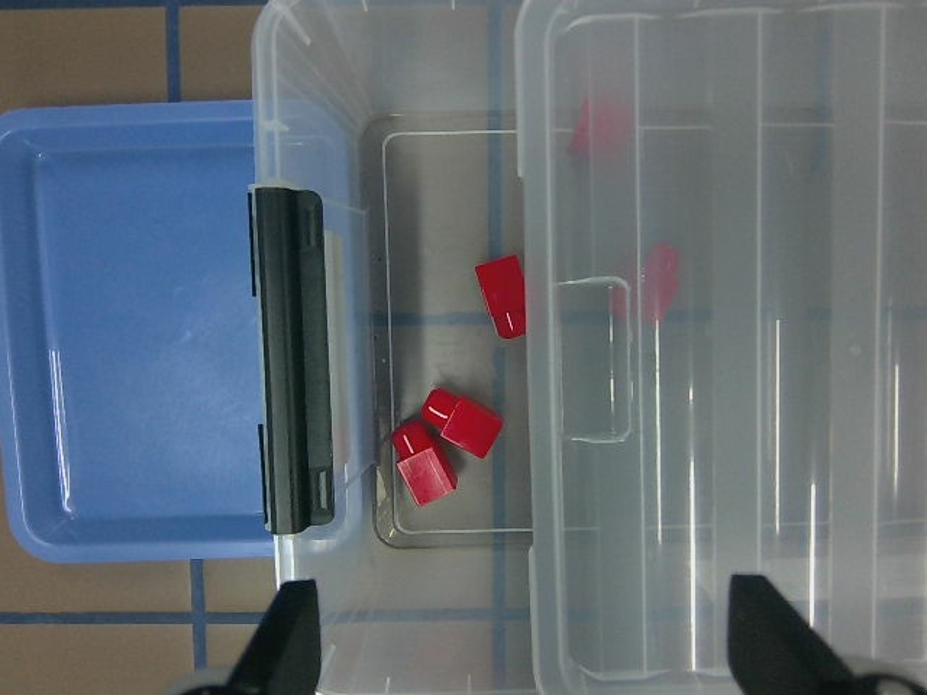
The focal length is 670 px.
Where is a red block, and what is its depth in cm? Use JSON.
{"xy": [468, 426], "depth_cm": 48.3}
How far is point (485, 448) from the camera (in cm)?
48.2
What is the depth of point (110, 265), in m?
0.51
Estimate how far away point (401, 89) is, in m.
0.46
